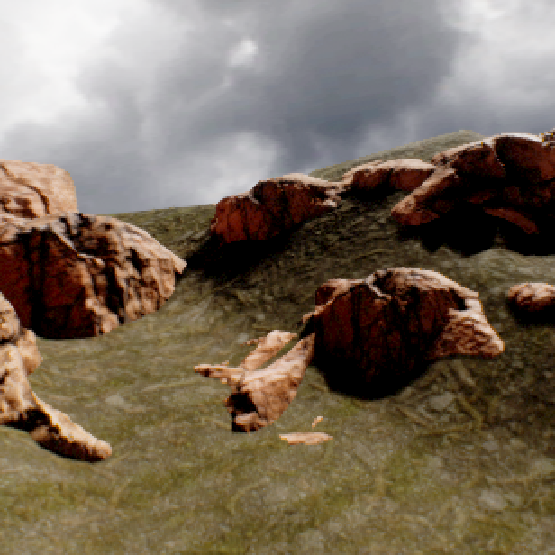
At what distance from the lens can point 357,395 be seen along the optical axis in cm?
2054

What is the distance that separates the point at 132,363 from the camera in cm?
2427

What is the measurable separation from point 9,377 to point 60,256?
382 inches

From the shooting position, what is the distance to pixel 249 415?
19792 mm

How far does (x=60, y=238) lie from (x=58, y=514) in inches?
624

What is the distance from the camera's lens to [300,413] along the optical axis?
66.4 ft

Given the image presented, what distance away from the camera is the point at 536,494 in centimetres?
1561

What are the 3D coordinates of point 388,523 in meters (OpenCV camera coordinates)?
(2.76, 5.82, 15.25)

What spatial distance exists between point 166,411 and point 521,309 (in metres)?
13.0

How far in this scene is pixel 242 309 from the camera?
2820cm

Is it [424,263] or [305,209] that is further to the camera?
[305,209]

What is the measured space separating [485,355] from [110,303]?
17.1m

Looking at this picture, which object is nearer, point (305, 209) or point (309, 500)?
point (309, 500)

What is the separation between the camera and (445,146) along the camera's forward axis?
33590 millimetres

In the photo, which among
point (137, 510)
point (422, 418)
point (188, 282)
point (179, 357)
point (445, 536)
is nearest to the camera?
point (445, 536)

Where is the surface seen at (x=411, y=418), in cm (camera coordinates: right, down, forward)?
(425, 423, 1890)

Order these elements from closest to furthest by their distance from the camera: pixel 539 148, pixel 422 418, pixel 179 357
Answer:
pixel 422 418, pixel 179 357, pixel 539 148

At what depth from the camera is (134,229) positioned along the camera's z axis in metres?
31.2

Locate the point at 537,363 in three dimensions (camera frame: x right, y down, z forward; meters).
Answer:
(8.50, 2.62, 19.15)

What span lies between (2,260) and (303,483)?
1817cm

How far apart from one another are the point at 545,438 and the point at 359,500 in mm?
5615

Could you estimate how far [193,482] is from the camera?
56.2 ft

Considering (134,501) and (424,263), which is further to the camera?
(424,263)
